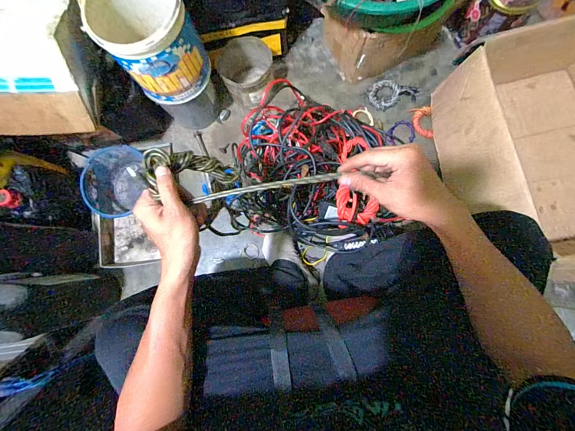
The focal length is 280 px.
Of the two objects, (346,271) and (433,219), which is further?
(346,271)

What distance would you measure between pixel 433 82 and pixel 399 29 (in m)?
0.308

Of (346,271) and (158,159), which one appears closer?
(158,159)

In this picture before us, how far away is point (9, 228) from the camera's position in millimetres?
634

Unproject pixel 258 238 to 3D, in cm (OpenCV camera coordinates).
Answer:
(-8.1, 6.5, 78.5)

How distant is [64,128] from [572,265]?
124.7cm

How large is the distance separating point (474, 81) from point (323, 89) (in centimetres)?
39.2

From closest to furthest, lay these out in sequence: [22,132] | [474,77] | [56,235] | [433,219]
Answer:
[433,219] → [22,132] → [474,77] → [56,235]

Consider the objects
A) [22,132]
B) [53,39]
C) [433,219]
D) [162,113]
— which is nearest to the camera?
[433,219]

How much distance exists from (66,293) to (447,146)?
1.006 m

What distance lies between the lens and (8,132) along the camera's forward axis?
21.79 inches

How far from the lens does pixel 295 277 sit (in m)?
0.698

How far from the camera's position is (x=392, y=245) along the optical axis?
22.57 inches

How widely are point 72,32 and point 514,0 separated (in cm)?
103.0

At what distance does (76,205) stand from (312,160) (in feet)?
2.150

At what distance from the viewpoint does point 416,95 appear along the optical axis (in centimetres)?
83.4

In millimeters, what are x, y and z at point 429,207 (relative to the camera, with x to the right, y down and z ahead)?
(164, -9, 317)

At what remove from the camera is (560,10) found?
0.813 metres

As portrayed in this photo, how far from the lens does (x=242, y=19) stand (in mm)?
704

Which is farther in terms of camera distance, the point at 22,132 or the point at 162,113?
the point at 162,113

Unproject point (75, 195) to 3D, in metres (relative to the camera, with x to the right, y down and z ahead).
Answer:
(-0.580, -0.055, 0.754)

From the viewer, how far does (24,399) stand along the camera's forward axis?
1.735 feet

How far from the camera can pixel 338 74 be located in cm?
84.8
